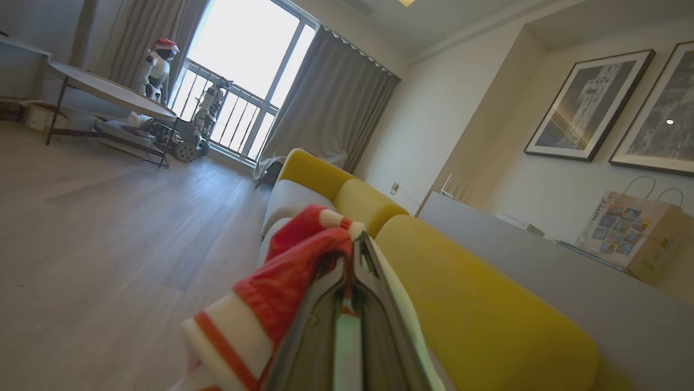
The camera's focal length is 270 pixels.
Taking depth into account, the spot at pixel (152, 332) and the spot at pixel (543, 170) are 2.00 m apart.
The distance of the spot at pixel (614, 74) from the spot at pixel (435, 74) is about 1.80 m.
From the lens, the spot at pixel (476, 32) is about 2.44 m away.
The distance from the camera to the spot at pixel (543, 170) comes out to 1.55 m.
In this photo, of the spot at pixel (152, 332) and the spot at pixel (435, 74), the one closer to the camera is the spot at pixel (152, 332).
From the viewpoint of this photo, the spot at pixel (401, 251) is 1.33 m away.
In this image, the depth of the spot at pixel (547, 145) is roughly 1.58 m.
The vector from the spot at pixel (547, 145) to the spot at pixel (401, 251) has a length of 1.13 m.
